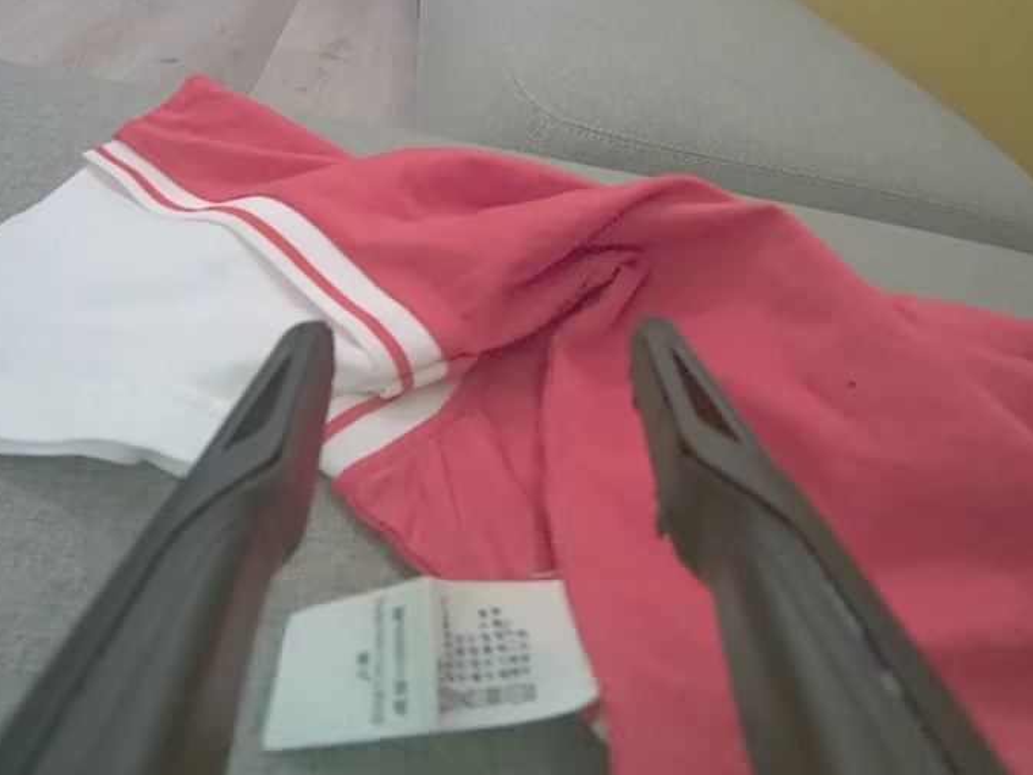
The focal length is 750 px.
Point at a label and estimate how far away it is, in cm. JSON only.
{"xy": [423, 656], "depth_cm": 14.2}
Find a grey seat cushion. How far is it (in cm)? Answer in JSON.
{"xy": [676, 66], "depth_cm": 63.8}
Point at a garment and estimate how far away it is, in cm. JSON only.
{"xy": [873, 434], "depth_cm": 18.6}
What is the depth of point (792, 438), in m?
0.187
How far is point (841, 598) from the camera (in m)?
0.067
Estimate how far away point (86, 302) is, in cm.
20.6
